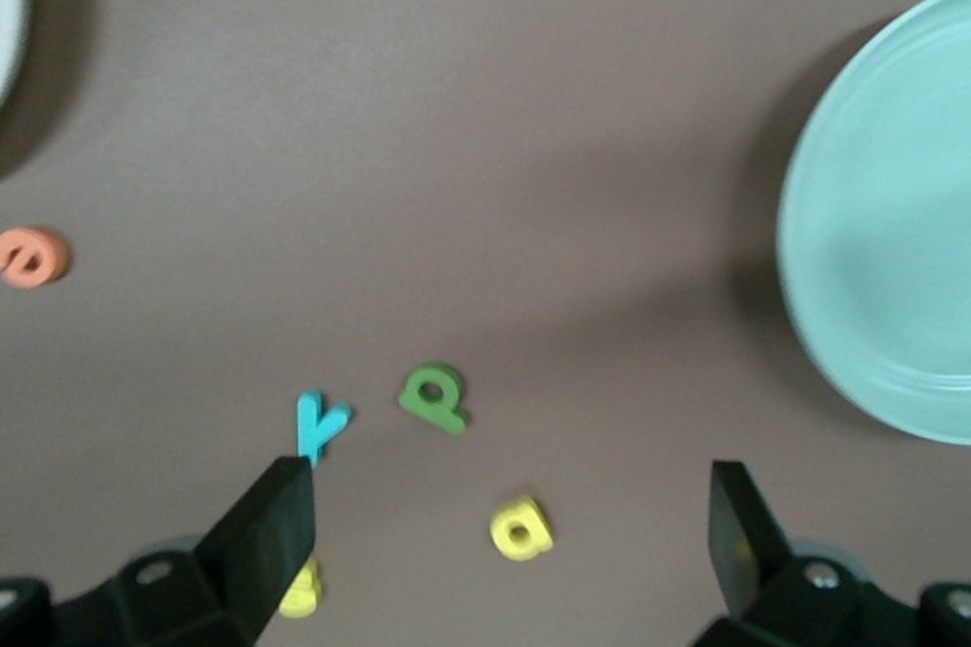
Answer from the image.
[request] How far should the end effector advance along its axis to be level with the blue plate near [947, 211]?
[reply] The blue plate near [947, 211] lies ahead of the gripper tips, along the gripper axis, by 5.2 inches.
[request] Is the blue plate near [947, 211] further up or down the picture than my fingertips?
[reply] In the picture, the blue plate near [947, 211] appears further up.
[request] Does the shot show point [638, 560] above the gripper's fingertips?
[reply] No.
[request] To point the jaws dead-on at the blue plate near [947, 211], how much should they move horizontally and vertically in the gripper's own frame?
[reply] The lateral and vertical move bringing the gripper in line with the blue plate near [947, 211] is 7.0 inches to the right and 2.1 inches up.
